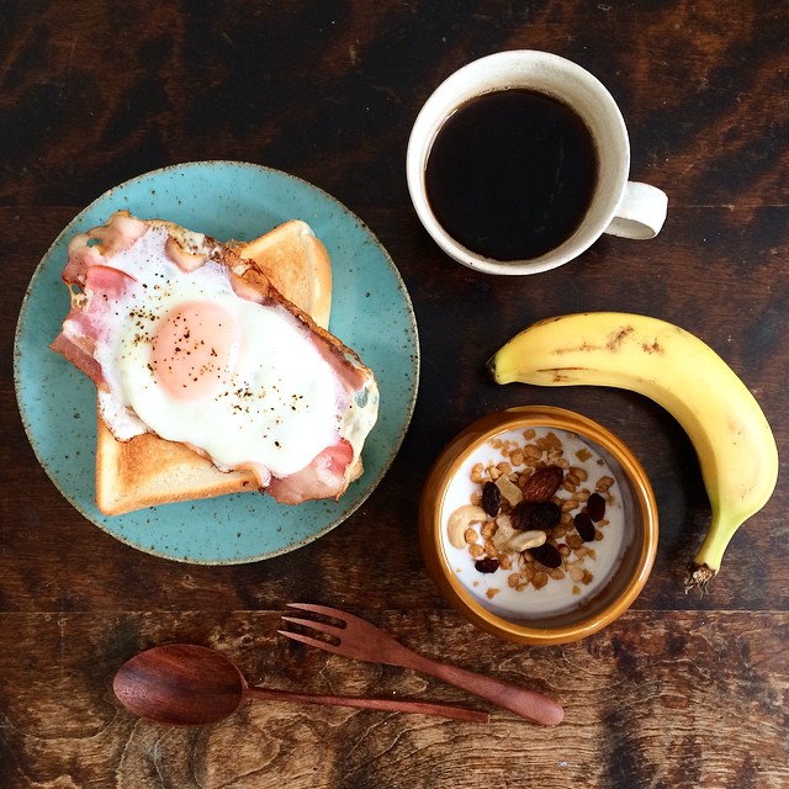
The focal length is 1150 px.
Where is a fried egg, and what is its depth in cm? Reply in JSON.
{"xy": [215, 366], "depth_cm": 53.6}
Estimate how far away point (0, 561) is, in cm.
60.2
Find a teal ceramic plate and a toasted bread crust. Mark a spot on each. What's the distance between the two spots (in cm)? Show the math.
Teal ceramic plate: pixel (354, 324), depth ≈ 57.4 cm
Toasted bread crust: pixel (178, 462), depth ≈ 57.6 cm
Difference across the image ≈ 11.2 cm
Depth difference = 57.6 − 57.4 = 0.2 cm
Total distance = √(difference across the image² + depth difference²) = √(11.2² + 0.2²) = 11.2 cm
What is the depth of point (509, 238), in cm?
55.6
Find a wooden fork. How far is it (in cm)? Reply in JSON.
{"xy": [404, 657], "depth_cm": 59.4}
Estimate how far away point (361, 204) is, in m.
0.596
